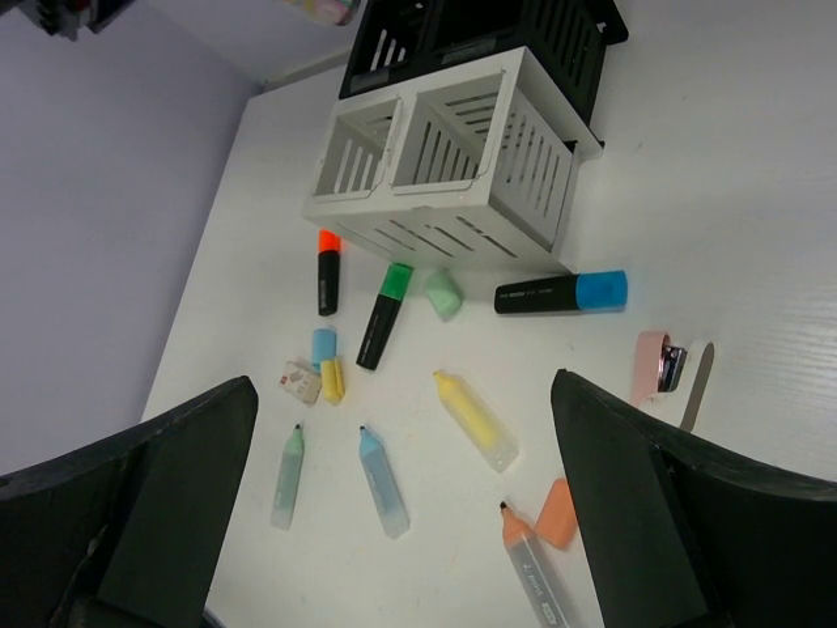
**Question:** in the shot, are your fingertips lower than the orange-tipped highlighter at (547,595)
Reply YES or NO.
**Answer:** NO

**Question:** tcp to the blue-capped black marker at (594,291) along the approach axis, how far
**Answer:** 16.8 centimetres

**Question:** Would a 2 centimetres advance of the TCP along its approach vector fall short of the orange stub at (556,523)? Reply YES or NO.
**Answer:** YES

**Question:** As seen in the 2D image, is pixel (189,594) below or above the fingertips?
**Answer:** below

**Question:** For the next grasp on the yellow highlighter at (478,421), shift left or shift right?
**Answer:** right

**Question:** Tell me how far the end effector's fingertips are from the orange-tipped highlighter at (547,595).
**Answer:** 26.0 centimetres

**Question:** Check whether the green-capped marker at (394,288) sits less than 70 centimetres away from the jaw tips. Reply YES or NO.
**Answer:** YES

